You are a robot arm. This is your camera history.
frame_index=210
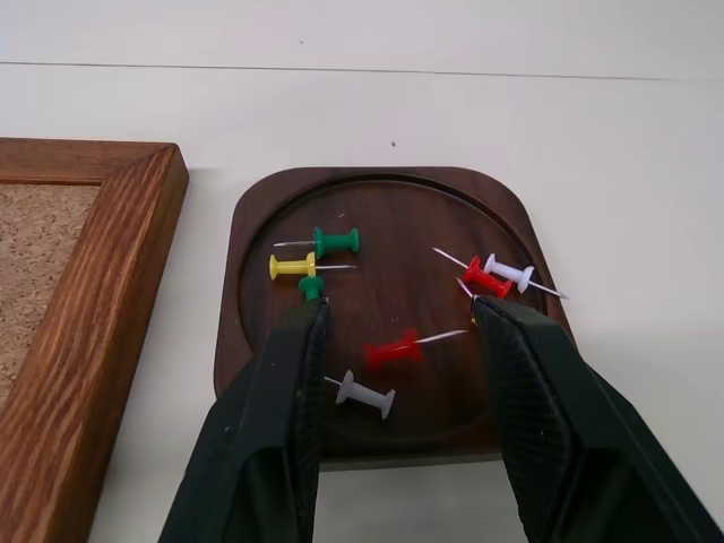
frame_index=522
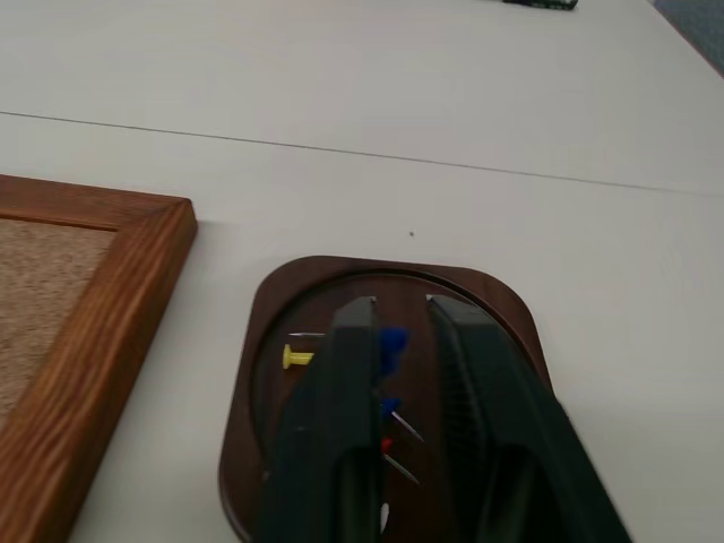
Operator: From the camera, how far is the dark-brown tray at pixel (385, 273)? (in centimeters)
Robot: 15.4
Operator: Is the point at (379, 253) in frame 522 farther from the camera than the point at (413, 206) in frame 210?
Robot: yes
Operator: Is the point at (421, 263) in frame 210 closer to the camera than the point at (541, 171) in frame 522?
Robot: yes
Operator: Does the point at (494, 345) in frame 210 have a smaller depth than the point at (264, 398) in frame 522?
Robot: yes
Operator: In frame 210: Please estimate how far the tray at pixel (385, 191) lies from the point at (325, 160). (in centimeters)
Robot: 3.2
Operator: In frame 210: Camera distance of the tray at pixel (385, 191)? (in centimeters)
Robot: 14.9
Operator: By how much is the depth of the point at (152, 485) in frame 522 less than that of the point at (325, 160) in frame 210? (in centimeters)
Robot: 5.7
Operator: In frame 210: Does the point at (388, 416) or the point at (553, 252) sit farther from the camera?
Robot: point at (553, 252)
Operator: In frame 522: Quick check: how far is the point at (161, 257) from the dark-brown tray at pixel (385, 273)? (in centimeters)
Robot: 7.3
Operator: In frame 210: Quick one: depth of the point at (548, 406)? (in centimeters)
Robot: 6.5
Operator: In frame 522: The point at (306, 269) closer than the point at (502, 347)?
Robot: no
